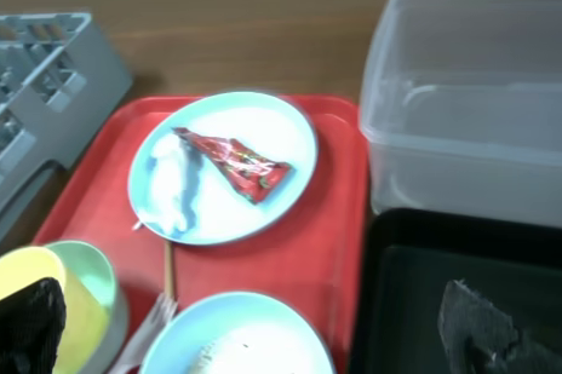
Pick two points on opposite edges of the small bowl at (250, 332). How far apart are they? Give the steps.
Actual size: about 10.1 cm
Edge pixels: (160, 332), (316, 332)
Size in the image = 316 - 160 = 156 px
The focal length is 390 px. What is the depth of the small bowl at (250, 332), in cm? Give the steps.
Distance = focal length * actual size / size in the image = 390 * 10.1 / 156 = 25.2 cm
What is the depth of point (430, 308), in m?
0.271
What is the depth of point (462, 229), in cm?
27.6
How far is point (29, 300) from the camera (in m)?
0.080
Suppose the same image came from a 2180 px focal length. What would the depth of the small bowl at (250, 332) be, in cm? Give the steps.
Distance = focal length * actual size / size in the image = 2180 * 10.1 / 156 = 141.1 cm
